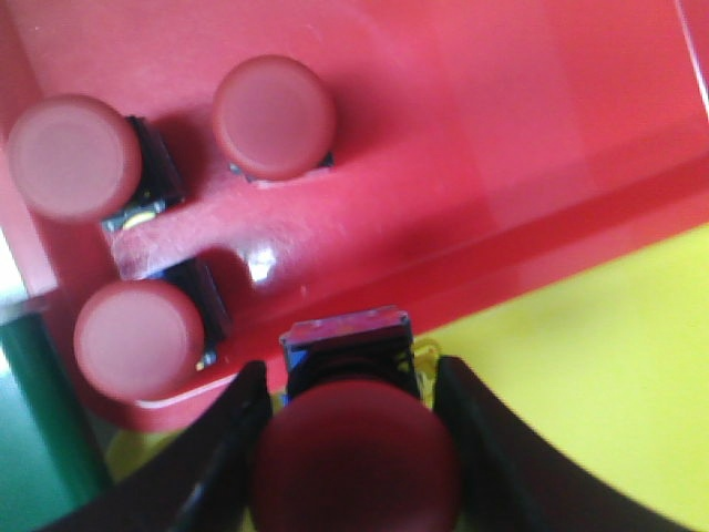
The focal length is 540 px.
What's the as-the-crow-flies distance from the yellow tray near [576, 410] to the red tray near [499, 144], in cm?
13.5 cm
From where this photo was taken, how far away is the yellow tray near [576, 410], in cm?
27.0 cm
I'm trying to tell which is farther from the camera, the red tray near [499, 144] or the red button near [355, 460].
the red tray
How far off is pixel [708, 329] from whoever took this picture, in cm?
27.3 cm
Can you tell how far pixel [383, 378] is from the camera, in cm?
10.3 cm
Give me the depth of pixel [563, 481]. Use cm.
7.1 cm
How far would I have to move to get from pixel [563, 481] to the red button near [355, 460] in a straight line, in cm?
3.0 cm
